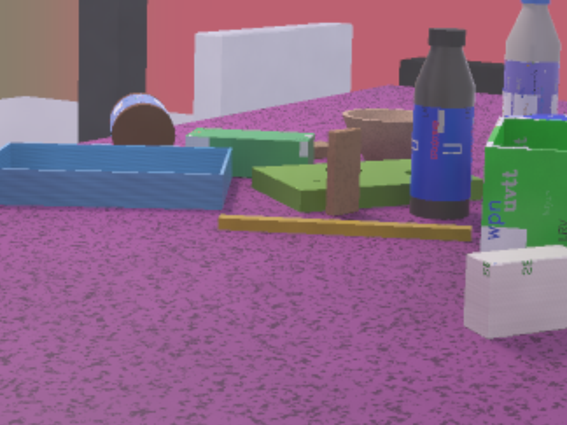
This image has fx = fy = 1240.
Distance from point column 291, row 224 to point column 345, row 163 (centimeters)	9
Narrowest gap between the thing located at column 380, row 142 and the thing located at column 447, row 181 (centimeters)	16
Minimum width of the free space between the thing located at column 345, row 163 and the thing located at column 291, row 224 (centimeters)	5
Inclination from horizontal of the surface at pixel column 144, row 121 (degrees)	90
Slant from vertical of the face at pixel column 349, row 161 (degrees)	0
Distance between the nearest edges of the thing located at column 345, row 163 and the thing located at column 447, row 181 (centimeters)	4
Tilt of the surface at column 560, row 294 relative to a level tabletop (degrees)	90
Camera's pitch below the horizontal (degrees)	12
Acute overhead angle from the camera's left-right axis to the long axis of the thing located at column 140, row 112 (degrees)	81
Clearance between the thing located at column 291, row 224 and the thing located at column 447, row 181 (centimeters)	6
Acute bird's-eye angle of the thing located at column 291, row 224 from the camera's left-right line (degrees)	7
